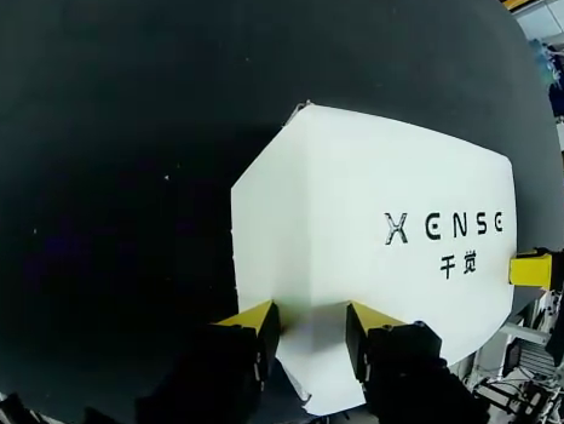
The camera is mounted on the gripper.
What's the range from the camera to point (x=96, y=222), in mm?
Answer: about 115 mm
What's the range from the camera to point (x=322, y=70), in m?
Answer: about 0.150 m
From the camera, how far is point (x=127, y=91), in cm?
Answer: about 12.0 cm
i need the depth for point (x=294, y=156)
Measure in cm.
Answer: about 10.1 cm
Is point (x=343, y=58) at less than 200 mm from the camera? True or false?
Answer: true
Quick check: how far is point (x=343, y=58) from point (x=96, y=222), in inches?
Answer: about 7.4 in
